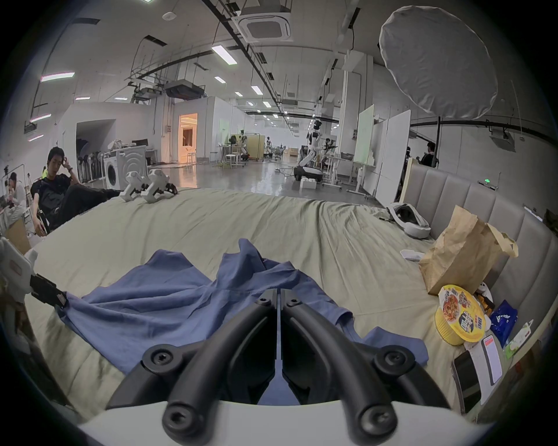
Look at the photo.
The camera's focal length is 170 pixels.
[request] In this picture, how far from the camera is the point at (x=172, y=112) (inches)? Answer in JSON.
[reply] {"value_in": 202.5}
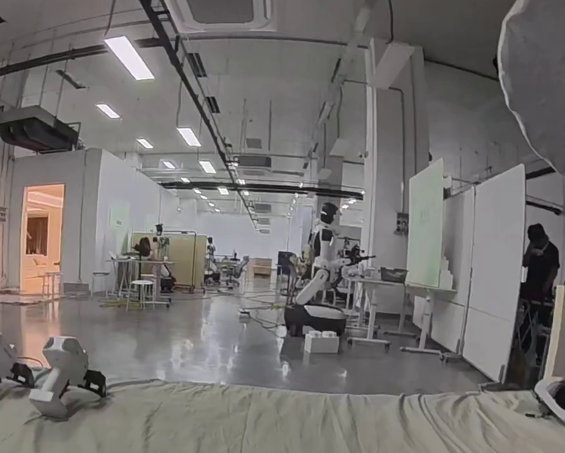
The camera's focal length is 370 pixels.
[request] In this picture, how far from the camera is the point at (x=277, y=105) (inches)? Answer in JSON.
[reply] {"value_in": 286.7}
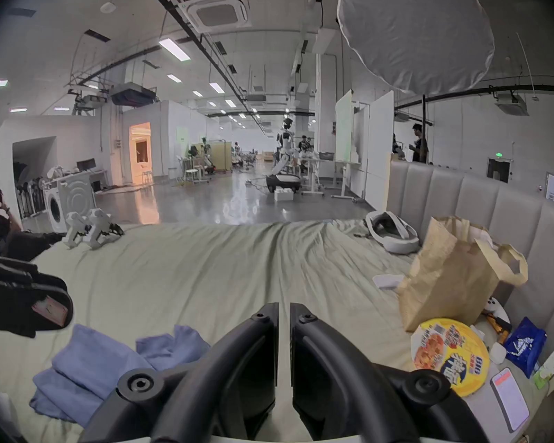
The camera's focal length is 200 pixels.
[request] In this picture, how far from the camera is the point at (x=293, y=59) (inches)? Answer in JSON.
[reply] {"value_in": 200.1}
